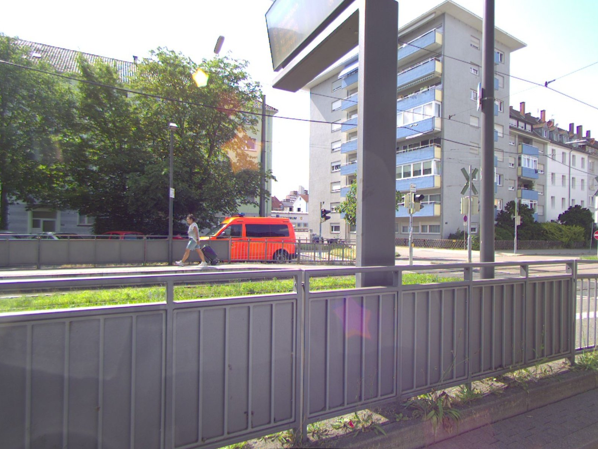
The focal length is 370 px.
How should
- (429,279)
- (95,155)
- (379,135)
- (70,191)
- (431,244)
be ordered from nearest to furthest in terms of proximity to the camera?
(379,135) → (429,279) → (70,191) → (95,155) → (431,244)

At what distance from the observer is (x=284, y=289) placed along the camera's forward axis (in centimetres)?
888

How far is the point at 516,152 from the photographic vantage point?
150 ft

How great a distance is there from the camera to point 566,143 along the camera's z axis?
53.1 metres

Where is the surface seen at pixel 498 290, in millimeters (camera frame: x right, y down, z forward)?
(4890, 1553, 8860)

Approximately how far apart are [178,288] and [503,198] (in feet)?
140

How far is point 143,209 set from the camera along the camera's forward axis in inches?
933

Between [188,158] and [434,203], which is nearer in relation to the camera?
[188,158]

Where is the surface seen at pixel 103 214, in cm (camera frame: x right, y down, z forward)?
(-1201, -57, 2307)

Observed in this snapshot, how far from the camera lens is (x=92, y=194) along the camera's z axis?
20886mm

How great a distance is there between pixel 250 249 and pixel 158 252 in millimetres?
4218

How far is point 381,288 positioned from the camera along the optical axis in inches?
358

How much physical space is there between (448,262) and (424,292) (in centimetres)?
643

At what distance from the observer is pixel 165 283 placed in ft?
32.9

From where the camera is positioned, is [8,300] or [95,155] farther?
[95,155]

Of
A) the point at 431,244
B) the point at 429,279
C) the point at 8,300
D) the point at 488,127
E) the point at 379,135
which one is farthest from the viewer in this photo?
the point at 431,244

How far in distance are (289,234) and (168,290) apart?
865cm

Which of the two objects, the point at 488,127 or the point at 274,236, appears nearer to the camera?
the point at 488,127

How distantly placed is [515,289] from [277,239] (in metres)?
8.39

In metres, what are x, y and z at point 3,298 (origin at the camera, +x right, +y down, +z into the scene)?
(-5.86, 1.41, 7.50)

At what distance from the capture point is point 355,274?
37.6 ft

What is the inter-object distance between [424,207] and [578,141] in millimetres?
42311

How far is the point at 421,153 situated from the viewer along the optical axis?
36.4 m
